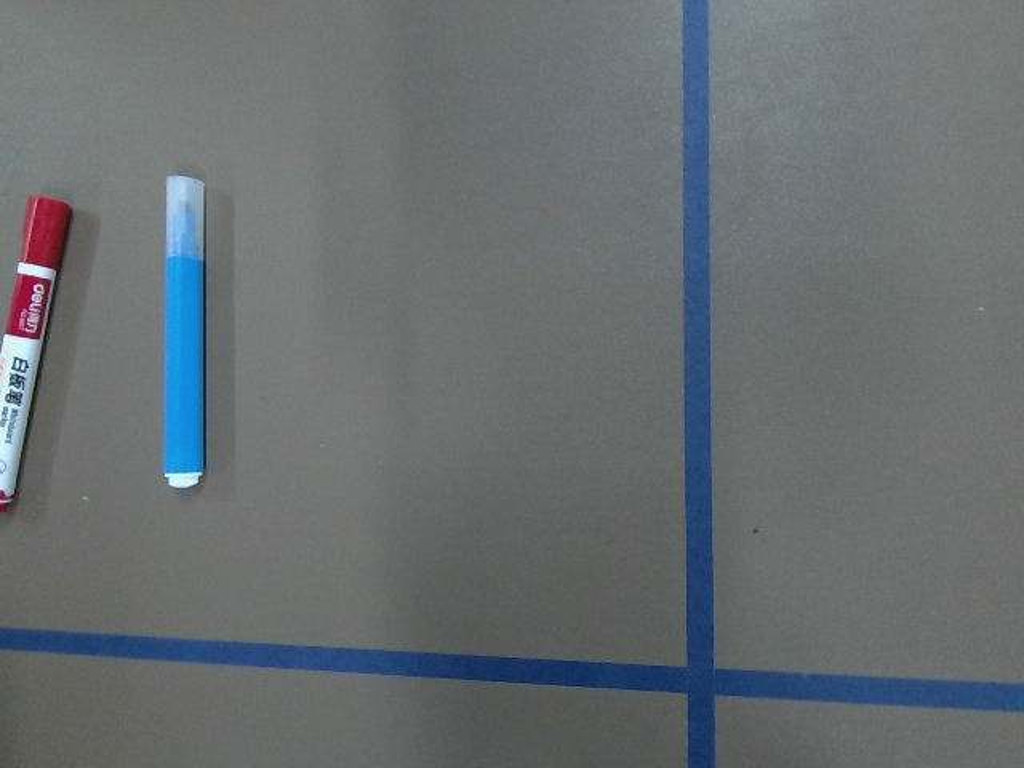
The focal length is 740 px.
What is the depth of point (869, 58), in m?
0.282
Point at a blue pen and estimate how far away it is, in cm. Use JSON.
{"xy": [188, 336], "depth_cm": 31.9}
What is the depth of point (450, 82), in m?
0.313
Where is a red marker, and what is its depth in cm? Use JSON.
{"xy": [24, 344], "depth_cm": 33.2}
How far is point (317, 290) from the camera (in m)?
0.319
